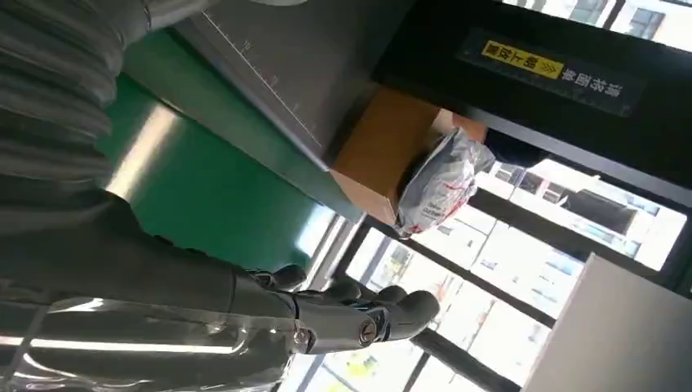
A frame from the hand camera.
**Tell me if the spot at pixel (645, 153) is farther away than the spot at pixel (472, 80).**
No.

**From where the camera sits, does the spot at pixel (210, 16) lie nearer than the spot at pixel (522, 64)?**
Yes.

**The spot at pixel (623, 311) or the spot at pixel (410, 71): which one is nearer the camera?**
The spot at pixel (410, 71).

**Work out how far the spot at pixel (505, 70) is from the camera's viewpoint. No need to be exact.**
About 43 centimetres.

